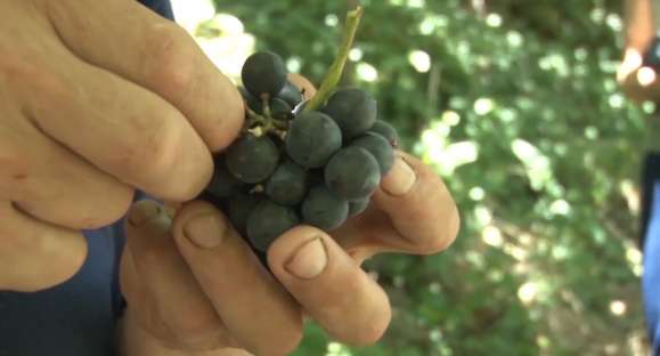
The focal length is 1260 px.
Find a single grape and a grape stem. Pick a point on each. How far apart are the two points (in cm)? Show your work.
Single grape: at (312, 139), depth: about 35.1 cm
Grape stem: at (339, 61), depth: about 35.6 cm
Difference across the image: about 2.4 cm
Depth difference = 35.6 - 35.1 = 0.5 cm
Straight-line distance = sqrt(difference across the image^2 + depth difference^2) = sqrt(2.4^2 + 0.5^2) = 2.5 cm
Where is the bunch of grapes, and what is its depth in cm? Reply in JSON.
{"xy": [298, 156], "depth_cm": 35.8}
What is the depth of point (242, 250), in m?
0.369
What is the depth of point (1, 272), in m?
0.324
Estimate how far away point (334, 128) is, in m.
0.358
